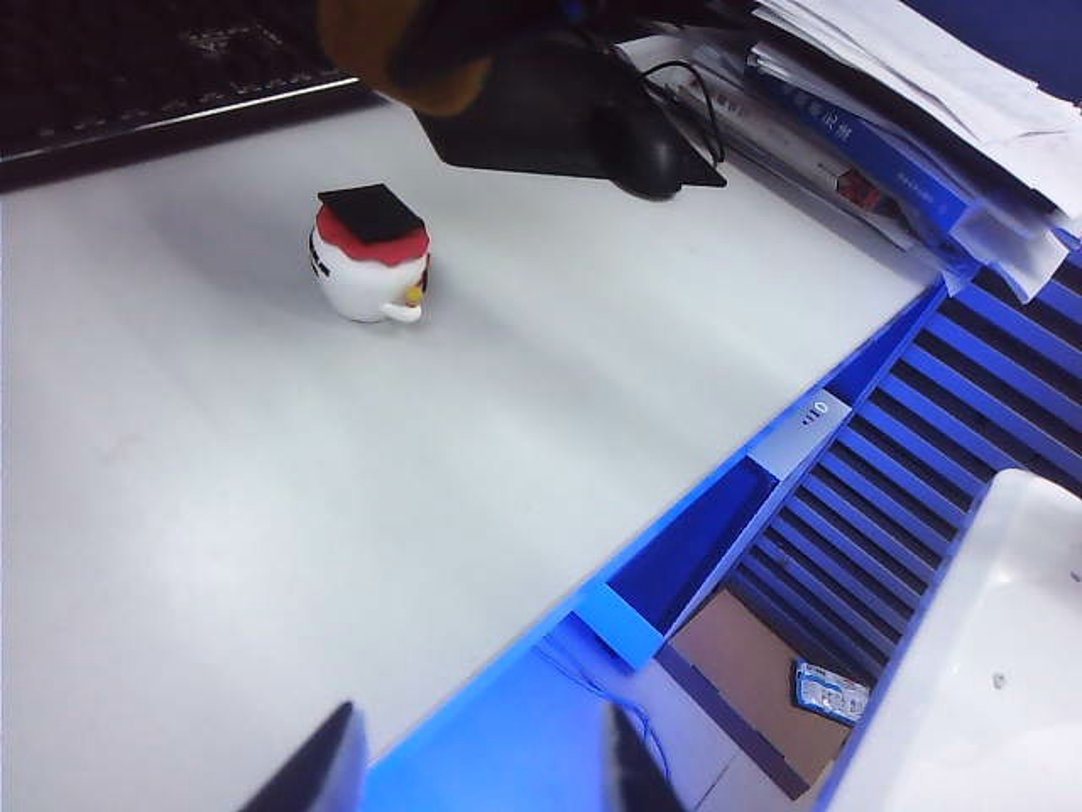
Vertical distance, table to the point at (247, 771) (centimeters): 0.0
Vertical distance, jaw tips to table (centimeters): 14.8
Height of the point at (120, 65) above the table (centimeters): 3.6
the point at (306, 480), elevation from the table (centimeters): 0.0
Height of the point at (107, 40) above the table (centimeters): 3.9
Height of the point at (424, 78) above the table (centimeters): 12.4
